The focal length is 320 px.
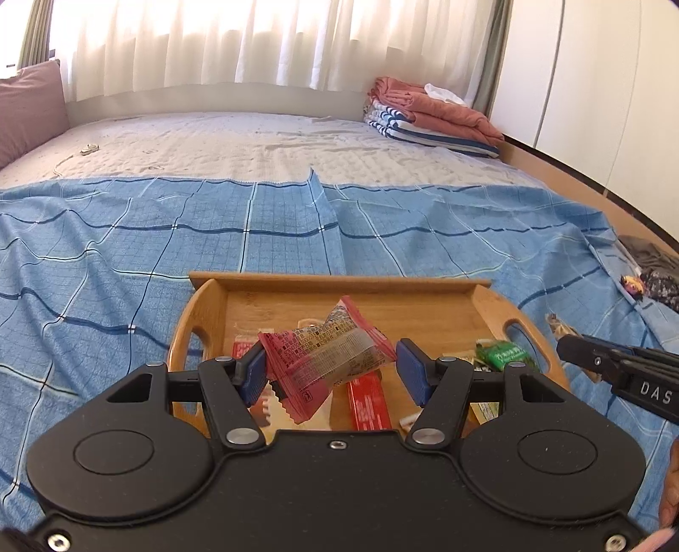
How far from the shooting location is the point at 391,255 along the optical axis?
446mm

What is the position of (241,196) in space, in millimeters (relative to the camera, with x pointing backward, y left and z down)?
(-525, 167, -123)

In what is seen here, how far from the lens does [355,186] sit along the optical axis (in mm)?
662

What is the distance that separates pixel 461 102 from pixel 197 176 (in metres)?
1.252

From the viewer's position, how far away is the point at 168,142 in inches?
31.68

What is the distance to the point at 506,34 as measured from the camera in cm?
112.6

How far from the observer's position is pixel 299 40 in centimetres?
114.5

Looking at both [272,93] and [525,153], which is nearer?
[525,153]

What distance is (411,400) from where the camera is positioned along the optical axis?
0.820 feet

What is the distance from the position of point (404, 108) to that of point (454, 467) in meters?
1.286

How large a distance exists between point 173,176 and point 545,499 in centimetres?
70.7

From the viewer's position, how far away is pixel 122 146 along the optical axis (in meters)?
0.751

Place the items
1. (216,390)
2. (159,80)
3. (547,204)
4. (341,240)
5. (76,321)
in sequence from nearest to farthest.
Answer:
(216,390), (76,321), (341,240), (547,204), (159,80)

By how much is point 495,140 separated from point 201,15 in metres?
1.426

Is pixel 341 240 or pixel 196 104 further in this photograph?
pixel 196 104

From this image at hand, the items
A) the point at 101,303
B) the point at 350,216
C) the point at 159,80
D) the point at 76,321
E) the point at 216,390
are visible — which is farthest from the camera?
the point at 159,80

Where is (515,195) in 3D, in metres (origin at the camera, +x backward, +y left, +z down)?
(-0.769, -0.496, -0.201)

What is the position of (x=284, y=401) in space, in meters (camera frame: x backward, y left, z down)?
(-0.126, 0.023, 0.057)

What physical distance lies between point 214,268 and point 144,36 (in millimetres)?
1376

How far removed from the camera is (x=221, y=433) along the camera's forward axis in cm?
5.9

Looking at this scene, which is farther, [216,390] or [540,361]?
[540,361]

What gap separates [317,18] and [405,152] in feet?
2.545

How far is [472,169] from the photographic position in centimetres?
99.3
